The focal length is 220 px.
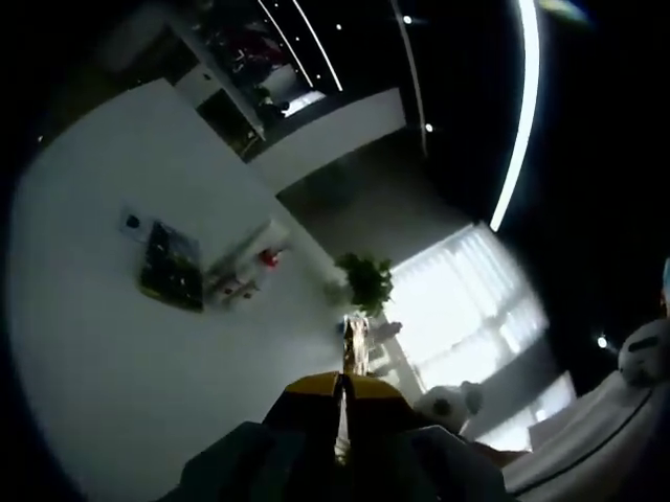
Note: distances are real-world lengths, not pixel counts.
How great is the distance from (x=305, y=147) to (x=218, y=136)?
1898 mm

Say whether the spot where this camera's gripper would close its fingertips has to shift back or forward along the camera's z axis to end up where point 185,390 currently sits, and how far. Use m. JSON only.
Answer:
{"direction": "forward", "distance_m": 0.081}

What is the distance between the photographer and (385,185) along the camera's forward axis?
3.080 metres

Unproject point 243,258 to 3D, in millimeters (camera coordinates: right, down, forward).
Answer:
(-167, -23, 337)

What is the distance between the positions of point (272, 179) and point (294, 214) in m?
0.828

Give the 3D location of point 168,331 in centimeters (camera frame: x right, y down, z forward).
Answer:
(-24.8, 8.1, 22.9)

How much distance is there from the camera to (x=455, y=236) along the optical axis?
8.381ft

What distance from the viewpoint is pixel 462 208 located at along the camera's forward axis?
2646 millimetres

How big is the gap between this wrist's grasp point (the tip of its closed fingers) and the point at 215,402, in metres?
0.256

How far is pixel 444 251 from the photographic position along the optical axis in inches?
100.29

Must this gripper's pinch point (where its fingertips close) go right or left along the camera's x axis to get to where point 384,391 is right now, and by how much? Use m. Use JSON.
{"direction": "right", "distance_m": 0.021}

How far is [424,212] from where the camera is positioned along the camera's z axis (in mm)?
2778

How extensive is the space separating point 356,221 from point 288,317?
8.380ft

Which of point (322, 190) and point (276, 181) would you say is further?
point (322, 190)

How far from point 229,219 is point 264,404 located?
0.490 metres

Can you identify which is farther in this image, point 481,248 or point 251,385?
point 481,248

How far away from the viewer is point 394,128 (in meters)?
2.500

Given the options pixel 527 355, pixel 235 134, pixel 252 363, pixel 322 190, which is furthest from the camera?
pixel 322 190

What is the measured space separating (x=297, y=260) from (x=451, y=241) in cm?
225.2

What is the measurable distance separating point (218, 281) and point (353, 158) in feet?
12.072

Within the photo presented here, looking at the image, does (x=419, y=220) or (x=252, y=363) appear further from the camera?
(x=419, y=220)

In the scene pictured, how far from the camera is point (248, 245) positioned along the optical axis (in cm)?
33.7

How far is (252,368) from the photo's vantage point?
0.362 meters

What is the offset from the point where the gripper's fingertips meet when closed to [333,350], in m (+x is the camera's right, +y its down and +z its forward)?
(-0.041, 0.243, 0.673)

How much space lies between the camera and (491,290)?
2.212m

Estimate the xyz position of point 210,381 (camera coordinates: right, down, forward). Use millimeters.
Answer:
(-199, 161, 256)

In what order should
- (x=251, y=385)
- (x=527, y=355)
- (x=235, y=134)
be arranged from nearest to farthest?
(x=251, y=385)
(x=527, y=355)
(x=235, y=134)
